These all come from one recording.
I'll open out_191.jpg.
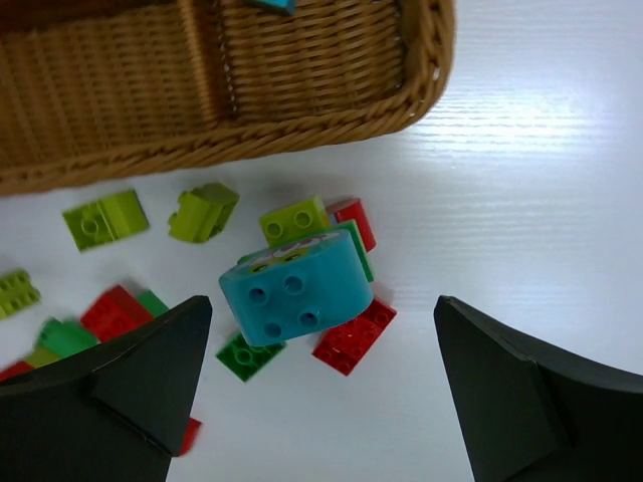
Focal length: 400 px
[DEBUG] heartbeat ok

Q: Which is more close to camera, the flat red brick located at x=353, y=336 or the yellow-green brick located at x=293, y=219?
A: The yellow-green brick
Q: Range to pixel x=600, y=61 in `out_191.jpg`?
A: About 22.9 cm
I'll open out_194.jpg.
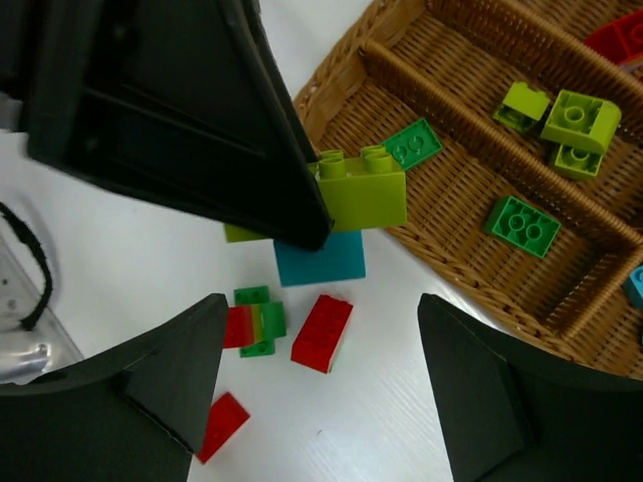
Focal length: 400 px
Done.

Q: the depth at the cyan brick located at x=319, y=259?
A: About 14.1 cm
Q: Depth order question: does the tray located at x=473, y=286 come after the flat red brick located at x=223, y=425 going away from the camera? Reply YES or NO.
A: NO
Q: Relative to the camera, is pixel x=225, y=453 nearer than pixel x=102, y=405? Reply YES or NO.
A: NO
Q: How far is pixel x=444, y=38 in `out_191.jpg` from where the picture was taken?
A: About 18.1 cm
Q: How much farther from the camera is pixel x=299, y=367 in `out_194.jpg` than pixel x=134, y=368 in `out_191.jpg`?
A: 26.9 cm
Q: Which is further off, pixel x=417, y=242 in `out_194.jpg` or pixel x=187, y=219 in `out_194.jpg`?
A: Pixel x=187, y=219 in `out_194.jpg`
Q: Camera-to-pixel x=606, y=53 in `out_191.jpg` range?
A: About 22.8 cm
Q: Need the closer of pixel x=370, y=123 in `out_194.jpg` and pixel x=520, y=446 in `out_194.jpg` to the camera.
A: Pixel x=520, y=446 in `out_194.jpg`
